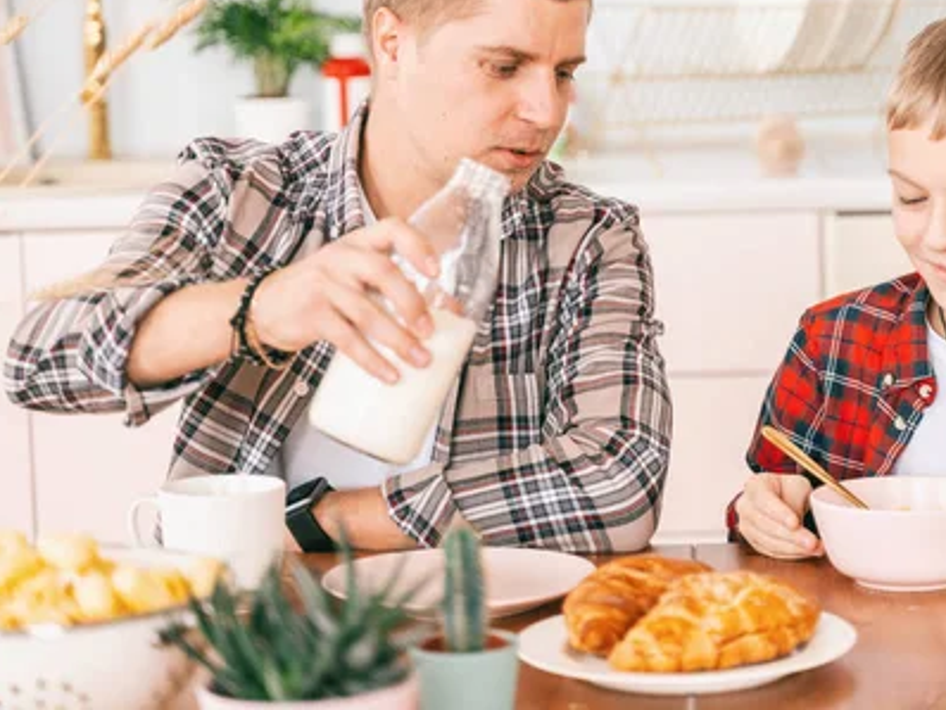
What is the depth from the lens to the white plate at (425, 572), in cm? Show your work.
Edges: (320, 577), (585, 577)
True size parallel to the image plane: about 19.5 cm
Size in the image = 585 - 320 = 265 px
Focal length: about 1970 px
Depth = focal length * true size / size in the image = 1970 * 19.5 / 265 = 145.0 cm
